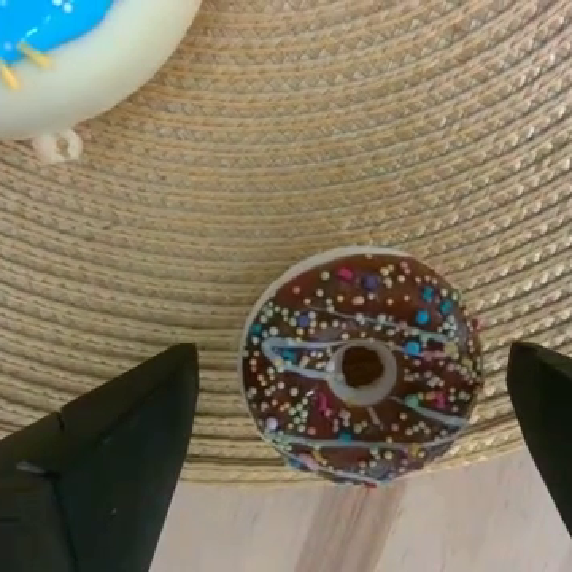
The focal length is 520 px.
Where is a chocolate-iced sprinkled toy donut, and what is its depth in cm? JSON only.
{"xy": [359, 363], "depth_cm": 10.2}
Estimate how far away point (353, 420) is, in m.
0.098
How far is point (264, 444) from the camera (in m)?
0.116
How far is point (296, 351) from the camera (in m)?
0.096
